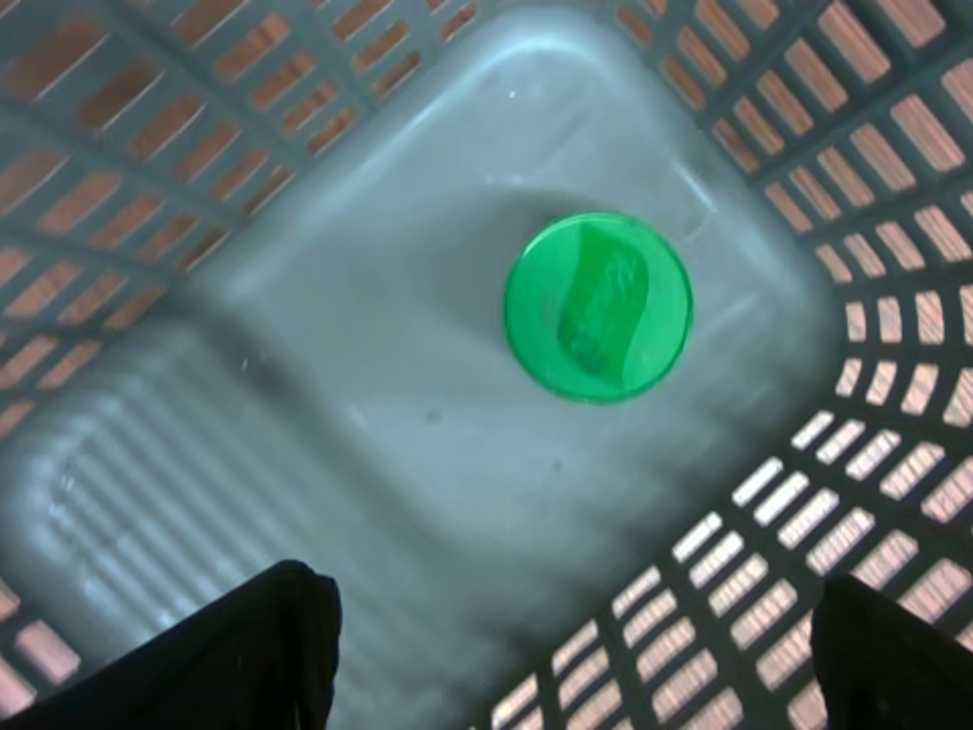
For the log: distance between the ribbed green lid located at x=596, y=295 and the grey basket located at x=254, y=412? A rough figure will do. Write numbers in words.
One hundred seventy-seven millimetres.
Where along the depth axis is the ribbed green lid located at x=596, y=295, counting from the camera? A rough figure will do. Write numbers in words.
Two hundred twenty-two millimetres.
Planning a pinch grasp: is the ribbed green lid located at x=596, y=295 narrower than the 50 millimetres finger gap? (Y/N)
N.
